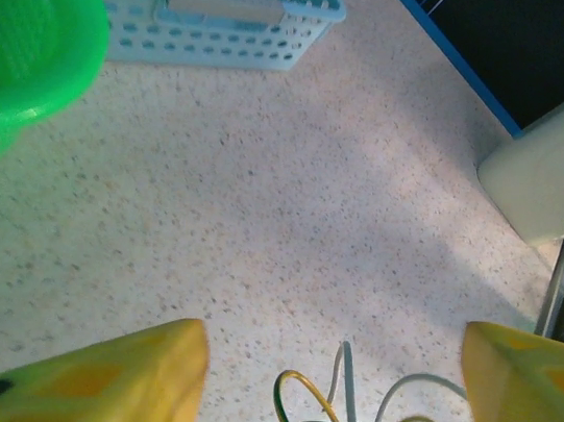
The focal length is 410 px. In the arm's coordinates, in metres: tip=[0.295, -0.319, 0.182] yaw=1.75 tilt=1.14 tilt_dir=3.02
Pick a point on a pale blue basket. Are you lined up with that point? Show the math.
Pale blue basket: pixel (236, 6)
Going straight down, the gripper lands at: (164, 404)
Gap right in the picture ≈ -0.024 m, ignoring height (the point only appears right of the landing spot because of the viewpoint)
Gap up in the picture ≈ 0.221 m
Picture right, in the arm's axes = (cos(yaw), sin(yaw)) = (cos(1.75), sin(1.75)) = (-0.178, 0.984)
Picture up, in the arm's axes = (-sin(yaw), cos(yaw)) = (-0.984, -0.178)
Move = gap right × picture right + gap up × picture up = -0.024 × (-0.178, 0.984) + 0.221 × (-0.984, -0.178) = (-0.213, -0.063) m
Target = tip + move = (0.295, -0.319) + (-0.213, -0.063) = (0.082, -0.382) m
Length of the move = √((-0.213)² + (-0.063)²) = 0.222 m
Lined up (within 0.02 m)? 0.222 ≥ 0.02, so no
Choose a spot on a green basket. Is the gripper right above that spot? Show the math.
Green basket: pixel (50, 18)
Going straight down, the gripper lands at: (164, 404)
Gap right in the picture ≈ -0.104 m
Gap up in the picture ≈ 0.148 m
Picture right, in the arm's axes = (cos(yaw), sin(yaw)) = (cos(1.75), sin(1.75)) = (-0.178, 0.984)
Picture up, in the arm's axes = (-sin(yaw), cos(yaw)) = (-0.984, -0.178)
Move = gap right × picture right + gap up × picture up = -0.104 × (-0.178, 0.984) + 0.148 × (-0.984, -0.178) = (-0.127, -0.129) m
Target = tip + move = (0.295, -0.319) + (-0.127, -0.129) = (0.168, -0.448) m
Length of the move = √((-0.127)² + (-0.129)²) = 0.181 m
Lined up (within 0.02 m)? 0.181 ≥ 0.02, so no
